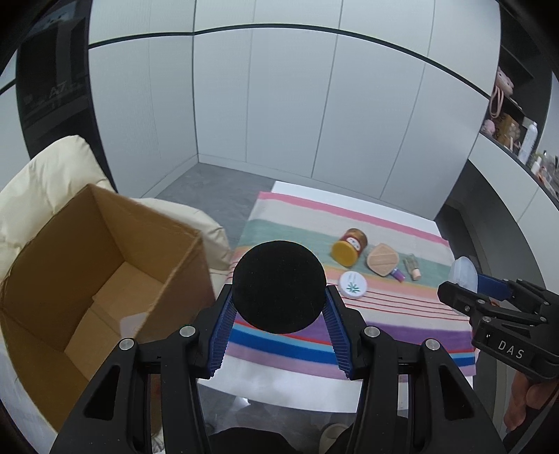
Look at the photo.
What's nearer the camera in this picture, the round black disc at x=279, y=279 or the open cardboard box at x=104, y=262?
The round black disc.
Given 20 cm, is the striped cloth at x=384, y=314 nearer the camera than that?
No.
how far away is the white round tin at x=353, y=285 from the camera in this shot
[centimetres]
Approximately 37.8 cm.
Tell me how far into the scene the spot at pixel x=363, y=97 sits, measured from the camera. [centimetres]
Approximately 89.0 cm.
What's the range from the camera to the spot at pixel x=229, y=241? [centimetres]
Approximately 105.0 cm.
